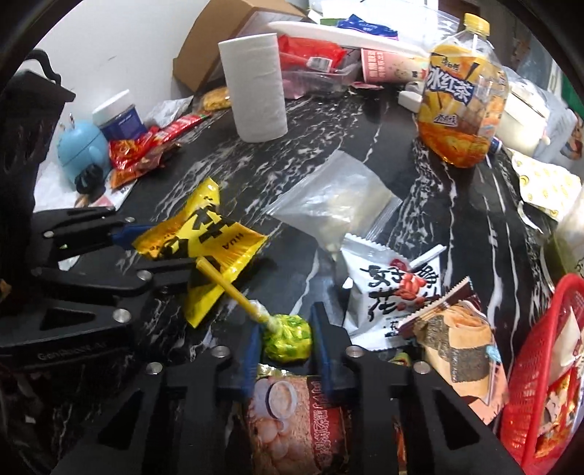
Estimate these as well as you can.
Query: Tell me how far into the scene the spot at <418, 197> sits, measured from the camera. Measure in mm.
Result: Estimated at 178 millimetres.
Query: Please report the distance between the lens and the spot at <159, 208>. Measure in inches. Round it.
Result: It's about 8 inches away.
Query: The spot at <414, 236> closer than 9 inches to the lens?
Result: yes
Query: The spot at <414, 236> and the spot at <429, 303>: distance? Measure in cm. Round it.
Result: They're about 7 centimetres apart.
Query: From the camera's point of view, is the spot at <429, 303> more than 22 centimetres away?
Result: no
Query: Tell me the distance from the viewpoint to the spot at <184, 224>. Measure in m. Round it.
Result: Roughly 0.12 metres.
